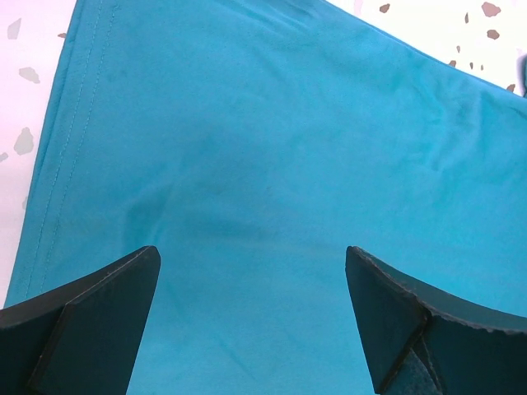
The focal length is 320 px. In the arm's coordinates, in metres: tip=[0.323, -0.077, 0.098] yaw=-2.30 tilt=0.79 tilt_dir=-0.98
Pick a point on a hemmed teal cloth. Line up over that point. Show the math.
Hemmed teal cloth: at (251, 137)
Spot straight below the gripper: (226, 223)
Gap right in the picture ≈ 0.019 m
Gap up in the picture ≈ 0.061 m
Picture right, in the arm's axes = (cos(yaw), sin(yaw)) = (cos(-2.30), sin(-2.30)) = (-0.666, -0.746)
Picture up, in the arm's axes = (-sin(yaw), cos(yaw)) = (0.746, -0.666)
Move = gap right × picture right + gap up × picture up = 0.019 × (-0.666, -0.746) + 0.061 × (0.746, -0.666) = (0.033, -0.055) m
Goal = tip + move = (0.323, -0.077) + (0.033, -0.055) = (0.356, -0.132) m
Distance to move = √(0.033² + (-0.055)²) = 0.064 m
Lined up before moving (within 0.02 m)? 0.064 ≥ 0.02, so no
